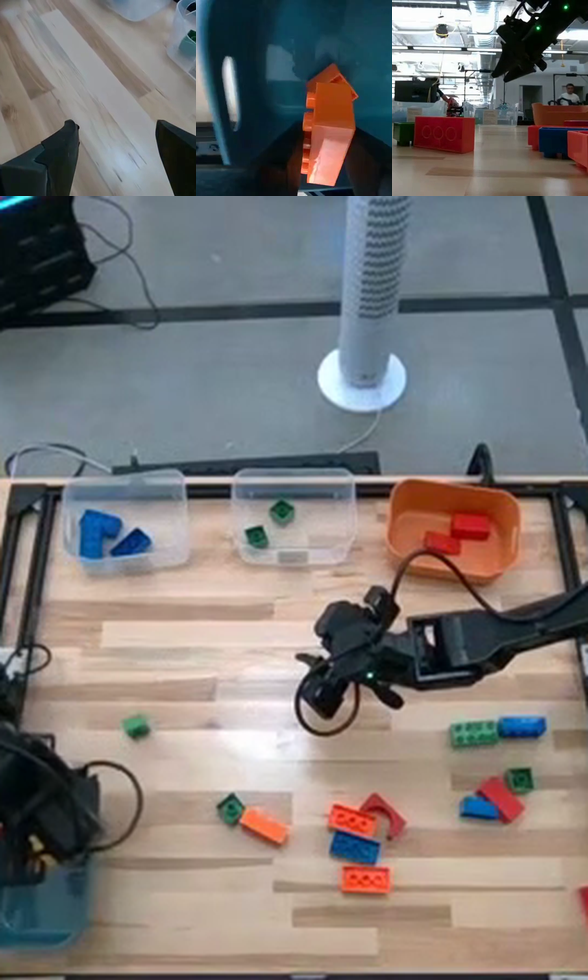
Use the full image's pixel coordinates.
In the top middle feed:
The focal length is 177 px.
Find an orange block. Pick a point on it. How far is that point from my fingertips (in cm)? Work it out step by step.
Where the fingertips would meet: pixel (320, 131), depth ≈ 11.0 cm
Orange block: pixel (325, 130), depth ≈ 8.2 cm
Forward = object depth − fingertip depth = 8.2 − 11.0 = -2.8 cm
Right of the fingertips ≈ 0.0 cm
Down from the fingertips ≈ -0.5 cm
Straight-line distance = √(forward² + right² + down²) = √((-2.8)² + 0.0² + (-0.5)²) = 2.8 cm
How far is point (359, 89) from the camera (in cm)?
18.0
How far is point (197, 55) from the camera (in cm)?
14.8
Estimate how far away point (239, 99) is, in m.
0.130
